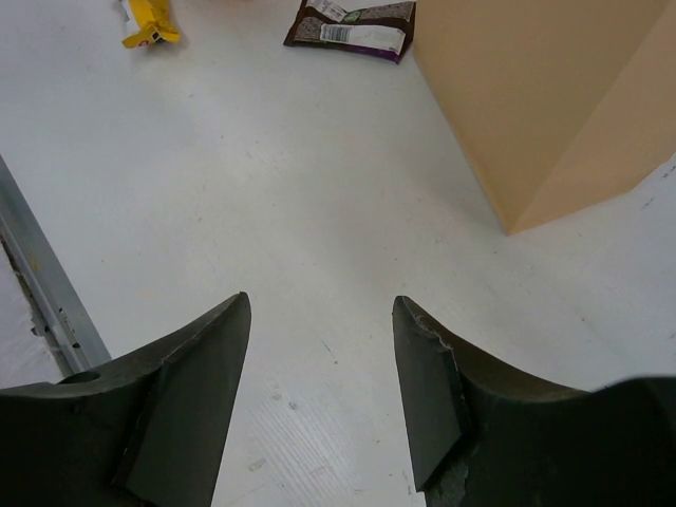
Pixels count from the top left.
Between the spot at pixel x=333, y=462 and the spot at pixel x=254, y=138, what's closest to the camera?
spot at pixel x=333, y=462

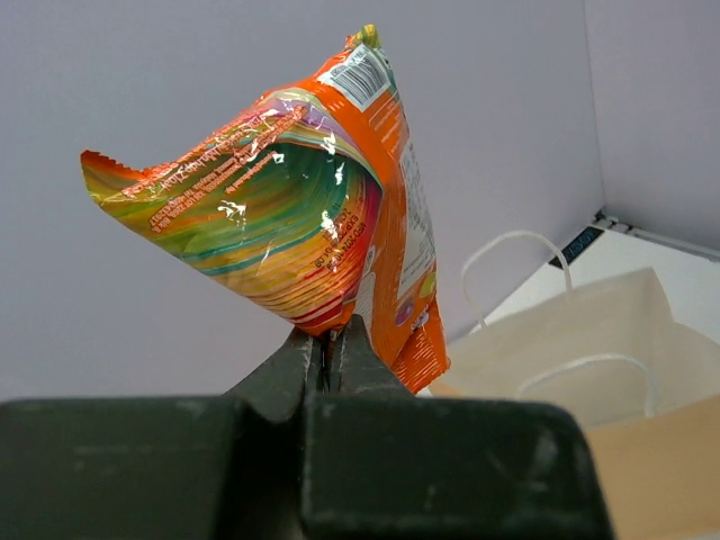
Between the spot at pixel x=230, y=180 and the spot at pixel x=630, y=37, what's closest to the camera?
spot at pixel x=230, y=180

